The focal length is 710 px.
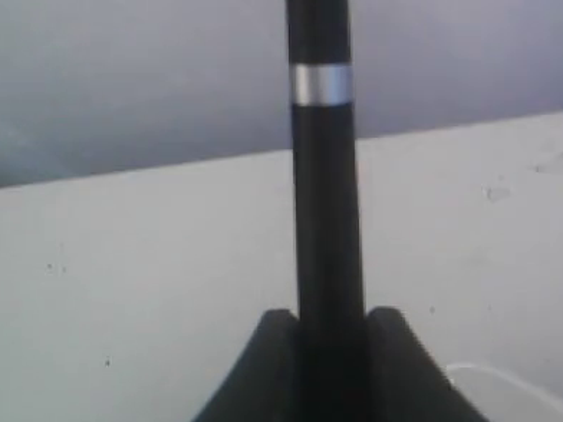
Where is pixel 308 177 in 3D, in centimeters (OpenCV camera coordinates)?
(0.4, -0.5, 10.1)

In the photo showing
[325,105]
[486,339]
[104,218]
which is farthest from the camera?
[104,218]

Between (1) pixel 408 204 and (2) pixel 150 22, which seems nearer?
(1) pixel 408 204

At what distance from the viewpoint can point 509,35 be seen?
0.36 m

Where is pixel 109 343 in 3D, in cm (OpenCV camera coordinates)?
(-9.5, 7.4, 40.6)

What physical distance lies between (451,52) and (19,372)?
0.32 meters

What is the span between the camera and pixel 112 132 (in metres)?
0.70

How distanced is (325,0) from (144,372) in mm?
305

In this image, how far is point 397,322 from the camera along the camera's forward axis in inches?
4.43

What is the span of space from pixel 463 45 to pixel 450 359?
0.20 metres

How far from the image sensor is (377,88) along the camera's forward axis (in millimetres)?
457

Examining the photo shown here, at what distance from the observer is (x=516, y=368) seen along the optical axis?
0.24m

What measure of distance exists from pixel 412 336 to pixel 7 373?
0.40 metres

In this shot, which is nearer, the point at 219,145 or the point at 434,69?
the point at 434,69

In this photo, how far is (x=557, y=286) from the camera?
25.1 cm

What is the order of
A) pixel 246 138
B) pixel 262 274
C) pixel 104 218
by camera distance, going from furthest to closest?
pixel 246 138 > pixel 104 218 > pixel 262 274

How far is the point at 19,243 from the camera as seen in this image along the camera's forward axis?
55.8 cm

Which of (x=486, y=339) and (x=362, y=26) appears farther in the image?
(x=362, y=26)

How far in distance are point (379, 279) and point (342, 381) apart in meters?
0.21

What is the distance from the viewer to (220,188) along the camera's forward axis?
42.8cm

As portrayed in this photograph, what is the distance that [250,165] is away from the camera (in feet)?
1.39

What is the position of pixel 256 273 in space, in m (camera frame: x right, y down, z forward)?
(-0.013, 0.031, 0.361)

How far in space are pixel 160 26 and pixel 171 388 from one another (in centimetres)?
27.2
